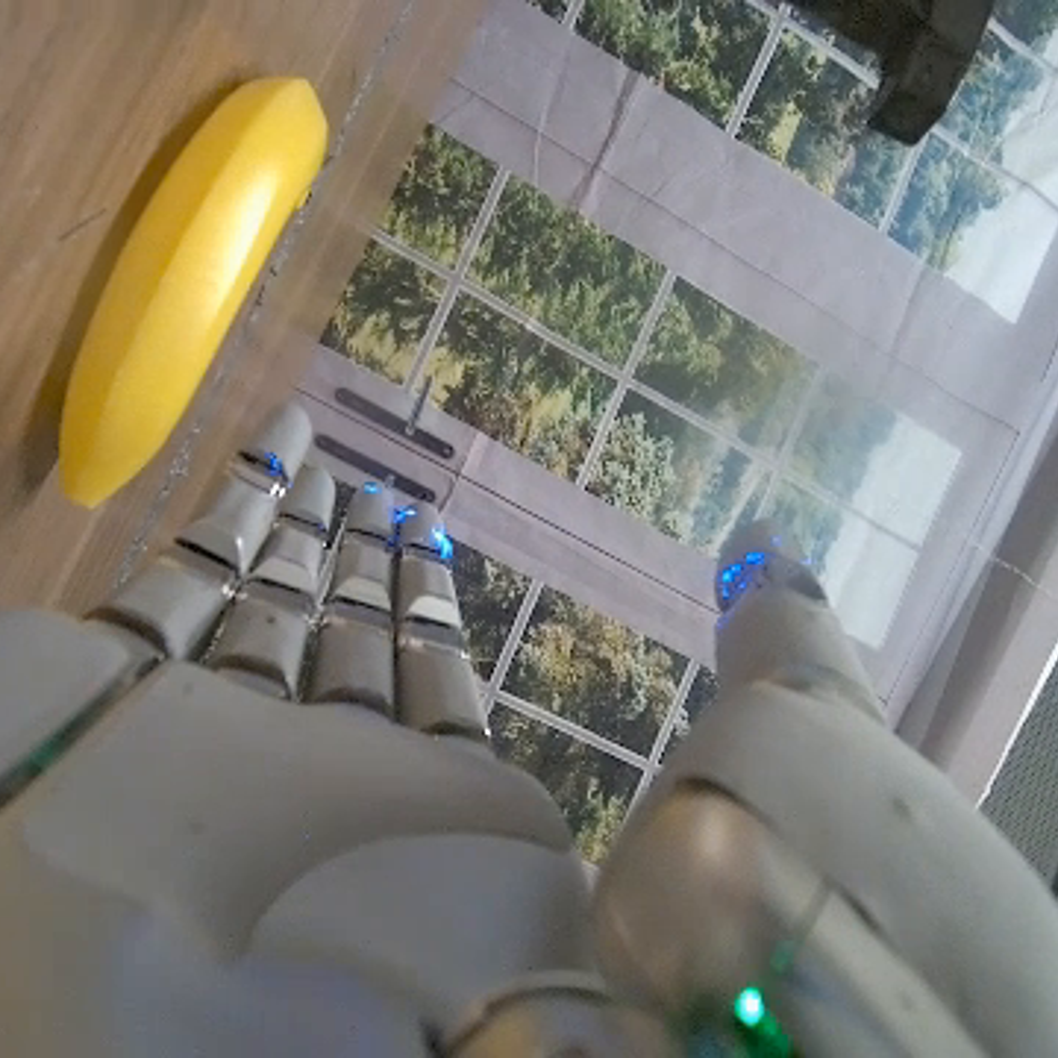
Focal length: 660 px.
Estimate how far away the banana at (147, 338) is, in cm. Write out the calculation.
Real size ≈ 14.4 cm
Opposite edges: (62, 490), (293, 81)
Size in pixels = √((293 − 62)² + (490 − 81)²) = 470 px
Distance = focal length × real size / size in pixels = 660 × 14.4 / 470 = 20.2 cm
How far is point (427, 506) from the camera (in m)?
0.64
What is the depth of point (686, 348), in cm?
68.6
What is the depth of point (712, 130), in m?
0.68
